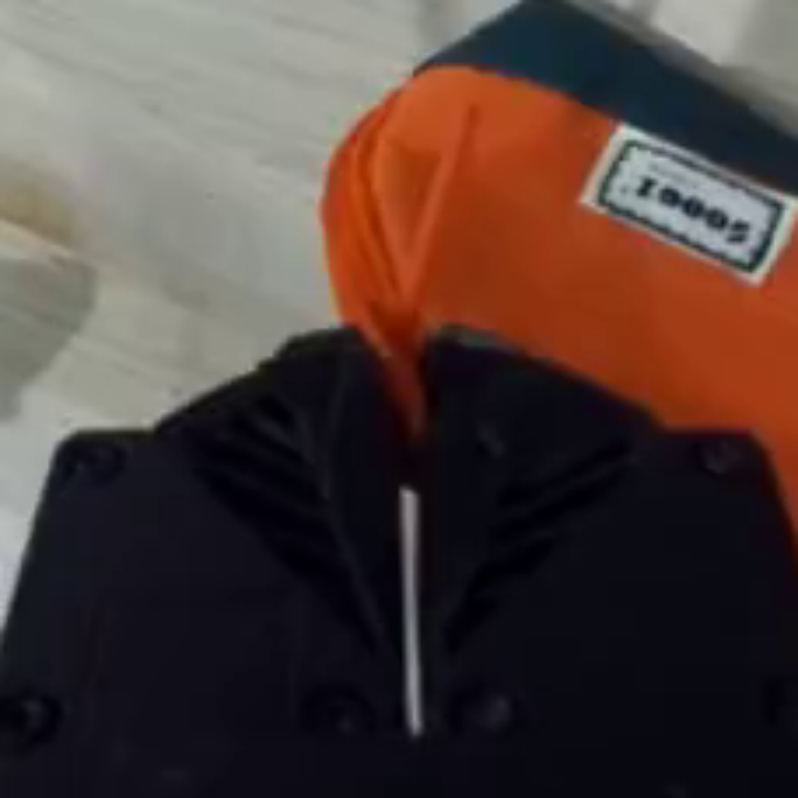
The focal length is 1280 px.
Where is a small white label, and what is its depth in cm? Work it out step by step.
Position in the image: (659, 187)
Endpoints: (599, 159), (783, 245)
Size in the image = √((783 - 599)² + (245 - 159)²) = 203 px
Real size ≈ 3.7 cm
Depth = focal length · real size / size in the image = 1280 · 3.7 / 203 = 23.3 cm
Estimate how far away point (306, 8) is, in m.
0.296
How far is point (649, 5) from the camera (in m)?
0.273
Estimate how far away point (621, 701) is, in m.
0.105
